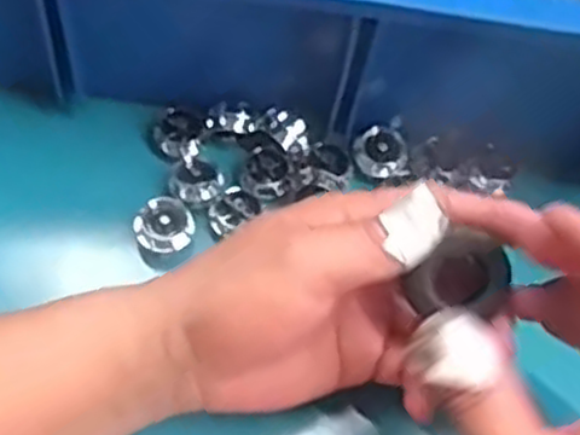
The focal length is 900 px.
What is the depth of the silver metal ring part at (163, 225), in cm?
39.6
